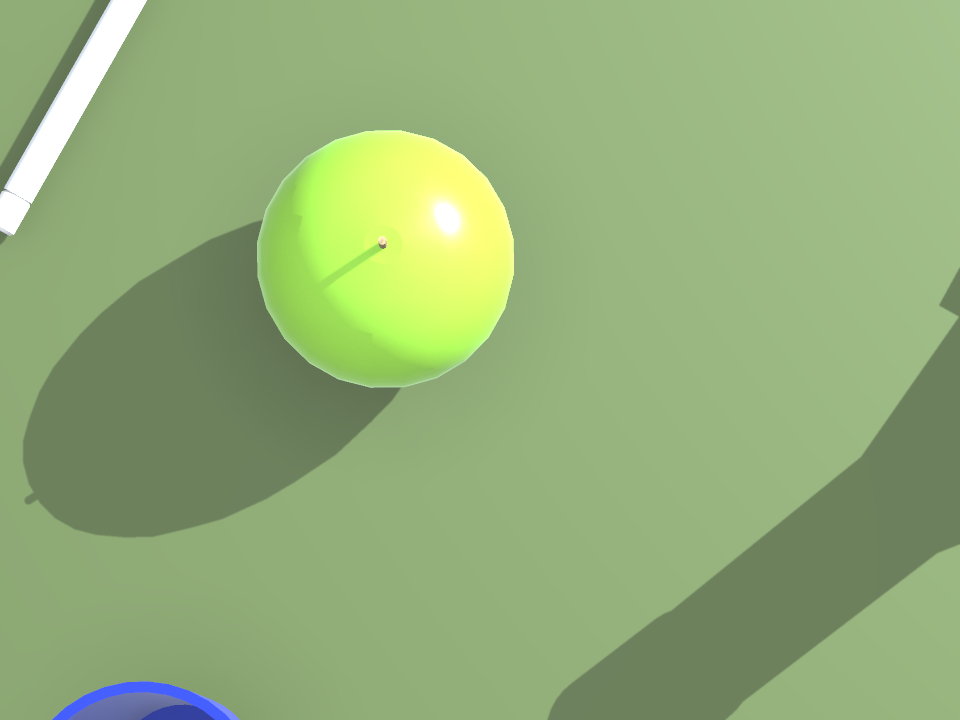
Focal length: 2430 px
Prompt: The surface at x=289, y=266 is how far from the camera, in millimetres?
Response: 734 mm

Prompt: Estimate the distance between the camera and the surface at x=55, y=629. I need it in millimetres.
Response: 788 mm

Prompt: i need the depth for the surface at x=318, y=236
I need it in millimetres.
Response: 728 mm

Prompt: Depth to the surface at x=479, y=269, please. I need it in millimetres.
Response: 735 mm

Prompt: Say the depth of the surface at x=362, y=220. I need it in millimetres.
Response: 726 mm

